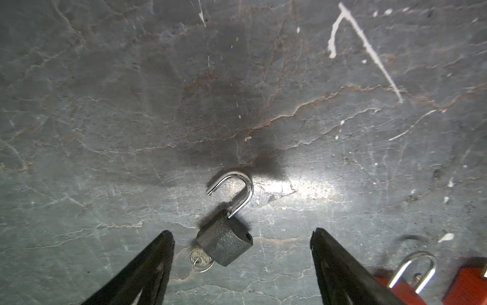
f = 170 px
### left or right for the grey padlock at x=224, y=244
Left

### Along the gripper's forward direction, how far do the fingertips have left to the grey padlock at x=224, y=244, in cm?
1.9 cm

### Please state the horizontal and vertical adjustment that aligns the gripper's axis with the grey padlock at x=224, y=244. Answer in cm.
Left 1.3 cm / down 2.8 cm

